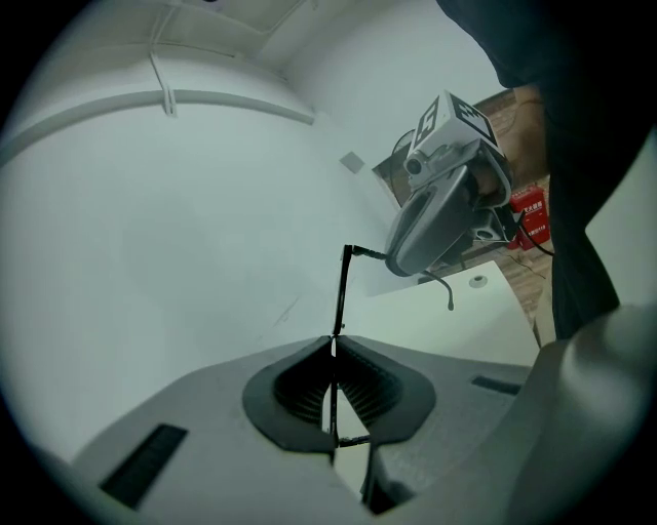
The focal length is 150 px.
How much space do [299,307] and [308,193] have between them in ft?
1.902

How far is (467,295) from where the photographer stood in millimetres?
397

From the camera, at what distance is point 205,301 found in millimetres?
317

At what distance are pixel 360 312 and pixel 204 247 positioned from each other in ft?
2.176

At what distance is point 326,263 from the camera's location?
2.241ft

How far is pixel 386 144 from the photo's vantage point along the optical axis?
120.5 cm

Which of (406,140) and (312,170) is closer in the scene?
(312,170)

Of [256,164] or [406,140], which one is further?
[406,140]

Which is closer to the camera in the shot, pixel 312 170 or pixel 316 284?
pixel 316 284

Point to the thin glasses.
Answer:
(340, 287)

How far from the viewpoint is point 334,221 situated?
844 mm

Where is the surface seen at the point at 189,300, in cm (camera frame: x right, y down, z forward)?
(-33.4, 9.6, 28.9)

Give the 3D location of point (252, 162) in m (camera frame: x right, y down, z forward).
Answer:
(-0.337, -0.429, 0.565)

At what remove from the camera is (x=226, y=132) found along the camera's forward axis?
506mm

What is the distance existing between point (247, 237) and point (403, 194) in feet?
5.270

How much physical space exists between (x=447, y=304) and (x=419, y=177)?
47.3 centimetres

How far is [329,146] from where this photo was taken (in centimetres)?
130.5

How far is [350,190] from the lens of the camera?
120.6 centimetres
